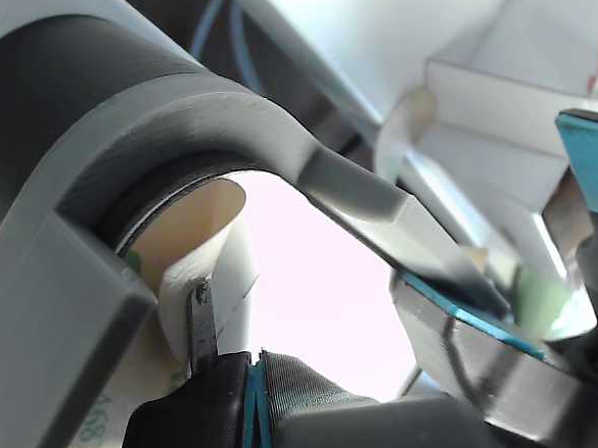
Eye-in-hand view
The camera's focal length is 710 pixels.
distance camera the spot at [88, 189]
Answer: 0.097 m
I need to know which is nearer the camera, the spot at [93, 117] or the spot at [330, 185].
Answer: The spot at [93, 117]
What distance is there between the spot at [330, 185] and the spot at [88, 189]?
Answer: 0.048 m
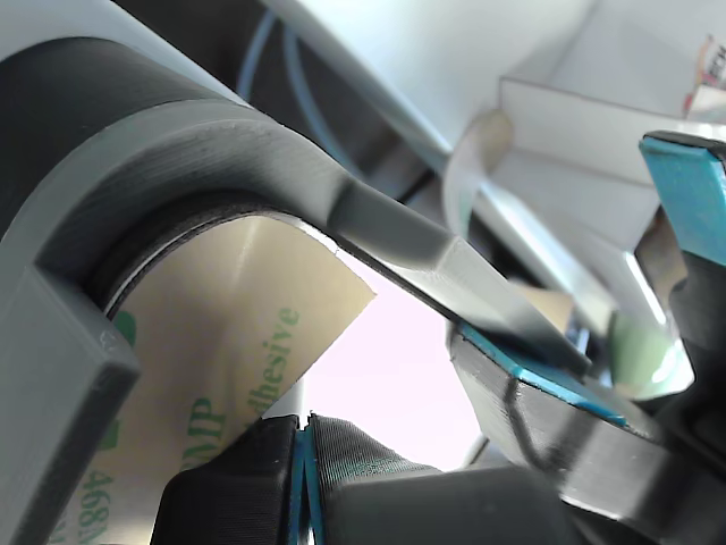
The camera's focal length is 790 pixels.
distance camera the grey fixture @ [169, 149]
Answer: 0.095 m
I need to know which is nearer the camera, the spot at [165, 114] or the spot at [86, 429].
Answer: The spot at [86, 429]
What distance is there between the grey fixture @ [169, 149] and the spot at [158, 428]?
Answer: 0.040 m
